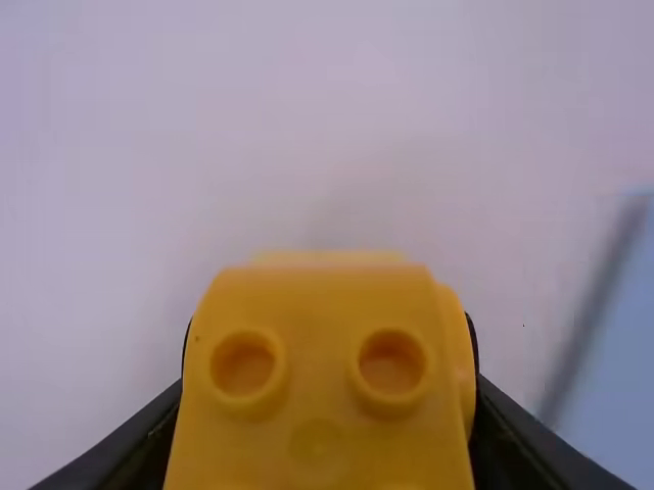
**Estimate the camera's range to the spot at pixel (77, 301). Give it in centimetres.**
approx. 12.9 centimetres

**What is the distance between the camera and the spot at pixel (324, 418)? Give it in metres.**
approx. 0.061 metres

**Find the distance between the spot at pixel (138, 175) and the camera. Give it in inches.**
approx. 5.4 inches

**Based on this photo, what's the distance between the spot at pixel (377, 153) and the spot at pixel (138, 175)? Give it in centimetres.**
approx. 9.0 centimetres

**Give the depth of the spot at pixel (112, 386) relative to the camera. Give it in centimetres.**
approx. 13.0 centimetres

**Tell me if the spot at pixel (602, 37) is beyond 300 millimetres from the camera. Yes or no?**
no

